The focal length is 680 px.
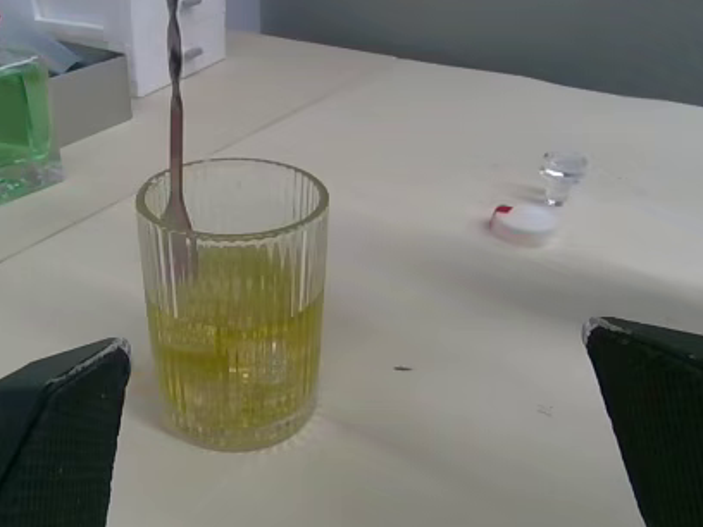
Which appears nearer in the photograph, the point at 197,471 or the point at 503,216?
the point at 197,471

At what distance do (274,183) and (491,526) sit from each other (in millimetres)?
149

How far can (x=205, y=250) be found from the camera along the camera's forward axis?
0.725 ft

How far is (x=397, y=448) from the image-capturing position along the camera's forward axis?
26.4cm

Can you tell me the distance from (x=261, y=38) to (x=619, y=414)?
0.806 m

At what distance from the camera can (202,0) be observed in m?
0.671

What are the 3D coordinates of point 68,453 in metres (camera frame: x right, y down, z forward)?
(-0.032, 0.021, 0.073)

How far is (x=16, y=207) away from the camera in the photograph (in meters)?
0.421

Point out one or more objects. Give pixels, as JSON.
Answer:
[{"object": "long spoon", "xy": [171, 59]}]

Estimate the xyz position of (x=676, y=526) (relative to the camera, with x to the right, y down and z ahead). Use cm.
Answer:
(3.8, 3.1, 8.2)

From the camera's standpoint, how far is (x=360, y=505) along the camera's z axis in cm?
23.9

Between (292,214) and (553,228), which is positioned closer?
(292,214)

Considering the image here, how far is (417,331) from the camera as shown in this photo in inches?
13.09

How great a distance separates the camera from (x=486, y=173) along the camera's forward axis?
19.85 inches

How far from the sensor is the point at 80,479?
0.076 m

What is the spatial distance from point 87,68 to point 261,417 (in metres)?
0.374

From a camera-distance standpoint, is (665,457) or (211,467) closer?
(665,457)

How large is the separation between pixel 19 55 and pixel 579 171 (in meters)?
0.370
